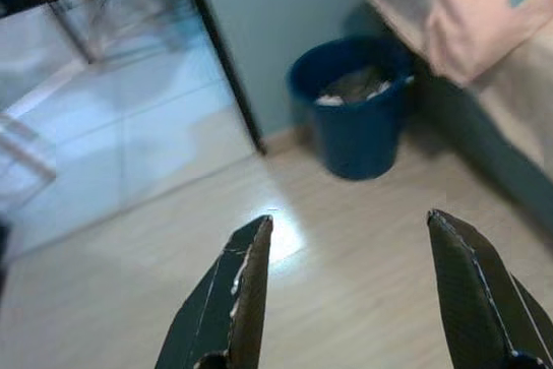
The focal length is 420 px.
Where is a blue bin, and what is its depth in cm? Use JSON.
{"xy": [358, 135], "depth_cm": 96.5}
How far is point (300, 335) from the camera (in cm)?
84.9
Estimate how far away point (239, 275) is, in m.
0.082
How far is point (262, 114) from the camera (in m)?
1.157
